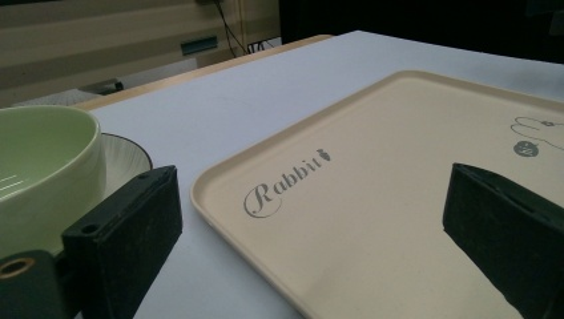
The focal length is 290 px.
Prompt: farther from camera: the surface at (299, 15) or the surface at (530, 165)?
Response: the surface at (299, 15)

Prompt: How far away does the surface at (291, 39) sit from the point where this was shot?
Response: 145 centimetres

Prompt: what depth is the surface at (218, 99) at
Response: 38 centimetres

